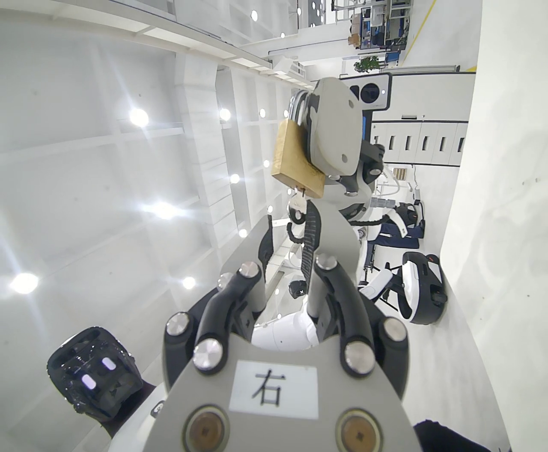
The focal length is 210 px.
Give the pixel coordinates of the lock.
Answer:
[297,158]

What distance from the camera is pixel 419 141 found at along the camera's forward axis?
1610mm

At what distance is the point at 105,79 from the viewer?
2988 millimetres

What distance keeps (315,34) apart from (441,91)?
4.700m

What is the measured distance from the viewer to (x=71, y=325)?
3.112 m

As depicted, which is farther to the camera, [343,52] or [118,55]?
[343,52]

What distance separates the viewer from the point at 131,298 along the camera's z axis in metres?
3.909

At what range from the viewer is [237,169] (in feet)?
17.322

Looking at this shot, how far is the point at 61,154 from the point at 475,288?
4460 millimetres

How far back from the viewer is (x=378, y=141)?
1619 millimetres

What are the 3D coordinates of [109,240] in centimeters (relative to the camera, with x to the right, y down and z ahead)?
(-303.1, 50.7, 347.9)

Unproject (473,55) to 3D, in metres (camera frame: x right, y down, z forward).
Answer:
(1.846, -1.477, 1.756)

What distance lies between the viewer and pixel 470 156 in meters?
0.369

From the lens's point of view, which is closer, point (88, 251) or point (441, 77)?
point (441, 77)

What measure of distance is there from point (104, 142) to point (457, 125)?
463.8 cm

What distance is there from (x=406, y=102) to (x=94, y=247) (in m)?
4.751

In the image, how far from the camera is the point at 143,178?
3.778 metres

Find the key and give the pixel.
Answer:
(297, 205)

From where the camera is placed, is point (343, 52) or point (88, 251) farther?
point (343, 52)
